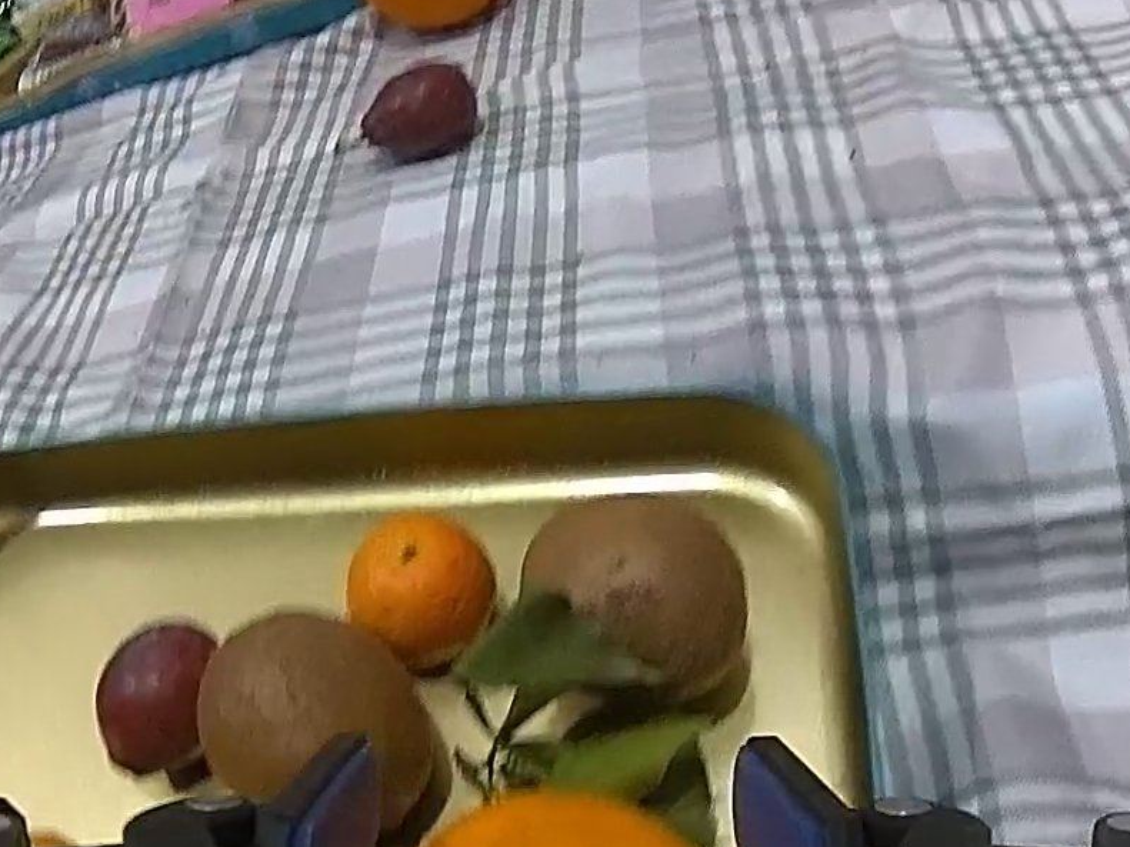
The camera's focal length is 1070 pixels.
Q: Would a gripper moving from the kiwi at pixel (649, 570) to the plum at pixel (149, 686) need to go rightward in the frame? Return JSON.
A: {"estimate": "no"}
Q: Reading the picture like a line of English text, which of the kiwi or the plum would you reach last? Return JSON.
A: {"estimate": "the kiwi"}
